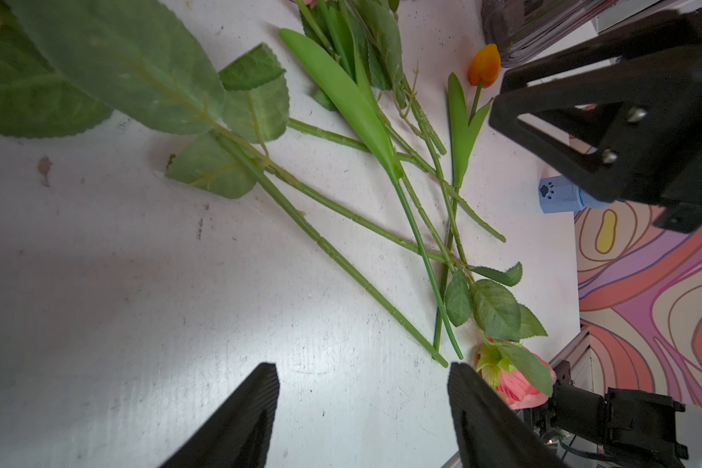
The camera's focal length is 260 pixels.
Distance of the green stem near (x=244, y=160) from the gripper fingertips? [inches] Measured from the fingertips, the green stem near (x=244, y=160) is 4.2 inches away.
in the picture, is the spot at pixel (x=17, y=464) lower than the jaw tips Yes.
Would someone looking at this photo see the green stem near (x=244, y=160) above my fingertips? Yes.
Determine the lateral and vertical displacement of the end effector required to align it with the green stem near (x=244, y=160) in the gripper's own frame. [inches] Aligning the claw with the green stem near (x=244, y=160) in the gripper's own frame takes 2.3 inches to the left and 2.3 inches up.
